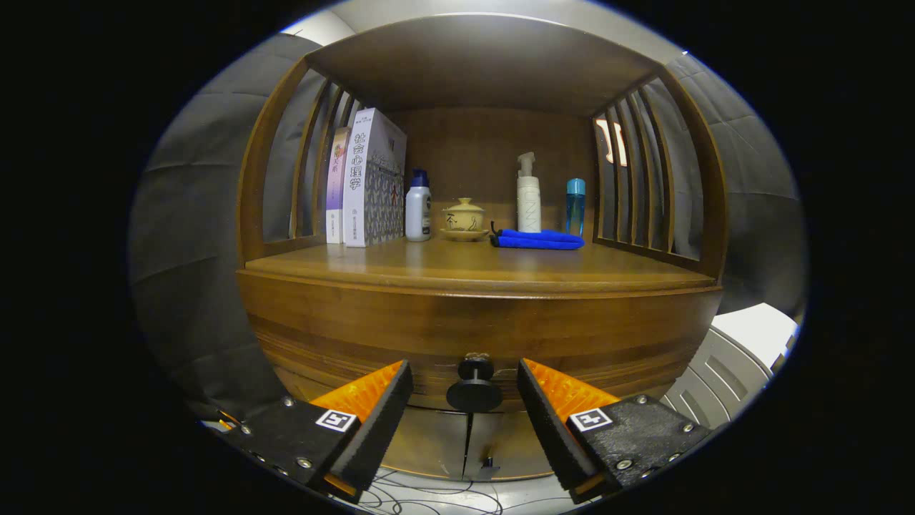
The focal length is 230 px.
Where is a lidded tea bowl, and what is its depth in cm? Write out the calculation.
Position in the image: (464, 217)
Edge pixels: (444, 219), (484, 219)
Span in pixels = 484 - 444 = 40 px
Real span ≈ 6.5 cm
Distance from the camera = focal length * real span / span in pixels = 230 * 6.5 / 40 = 37.4 cm
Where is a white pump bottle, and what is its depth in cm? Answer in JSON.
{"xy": [528, 197], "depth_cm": 39.4}
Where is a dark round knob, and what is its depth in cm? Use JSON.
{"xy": [474, 387], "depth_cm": 13.2}
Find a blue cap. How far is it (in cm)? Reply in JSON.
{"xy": [419, 179], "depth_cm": 35.5}
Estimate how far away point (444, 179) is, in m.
0.47
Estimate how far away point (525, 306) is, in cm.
15.8
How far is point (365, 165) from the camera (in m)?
0.27
